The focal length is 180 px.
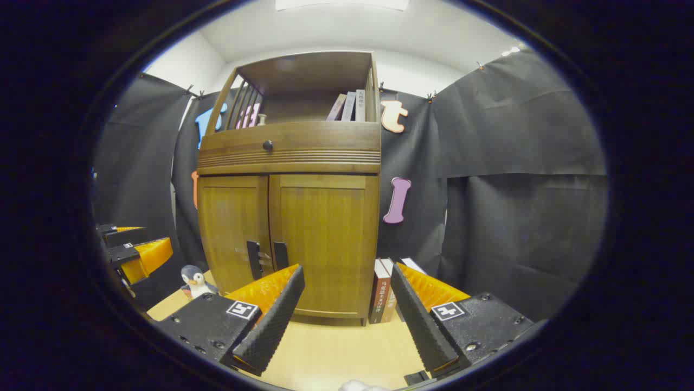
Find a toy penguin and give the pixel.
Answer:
[194, 281]

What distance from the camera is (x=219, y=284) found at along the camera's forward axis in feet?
1.401

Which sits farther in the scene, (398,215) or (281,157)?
(398,215)

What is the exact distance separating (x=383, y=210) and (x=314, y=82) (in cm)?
89.5

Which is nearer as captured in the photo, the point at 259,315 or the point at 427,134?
the point at 259,315

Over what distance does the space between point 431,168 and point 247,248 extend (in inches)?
43.56

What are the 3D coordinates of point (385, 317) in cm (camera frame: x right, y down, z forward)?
(13.7, 49.1, 48.7)

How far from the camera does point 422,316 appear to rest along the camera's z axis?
6.8 cm

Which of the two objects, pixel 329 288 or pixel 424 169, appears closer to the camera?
pixel 329 288

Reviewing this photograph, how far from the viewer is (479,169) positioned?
2.140 feet

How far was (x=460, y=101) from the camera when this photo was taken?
701mm

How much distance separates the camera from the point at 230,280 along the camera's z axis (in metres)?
0.427

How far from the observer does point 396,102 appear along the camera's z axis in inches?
38.27

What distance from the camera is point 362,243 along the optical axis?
1.368ft

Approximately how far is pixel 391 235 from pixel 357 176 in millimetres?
745

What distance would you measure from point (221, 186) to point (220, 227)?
13.9cm

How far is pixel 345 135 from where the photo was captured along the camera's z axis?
39.9 cm

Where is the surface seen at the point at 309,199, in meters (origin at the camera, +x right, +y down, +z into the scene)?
(-0.092, 0.000, 0.409)
